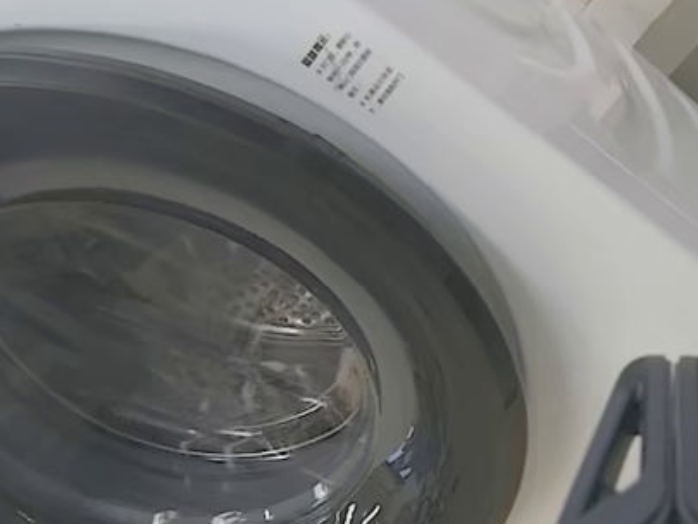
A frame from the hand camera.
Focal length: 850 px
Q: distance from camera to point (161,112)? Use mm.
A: 427 mm
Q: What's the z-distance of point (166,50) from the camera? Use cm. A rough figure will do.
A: 45 cm
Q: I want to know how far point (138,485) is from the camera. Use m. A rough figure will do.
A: 0.68 m
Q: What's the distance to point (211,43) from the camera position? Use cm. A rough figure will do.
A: 45 cm
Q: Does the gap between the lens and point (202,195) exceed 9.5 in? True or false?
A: true
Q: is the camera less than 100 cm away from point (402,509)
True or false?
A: true
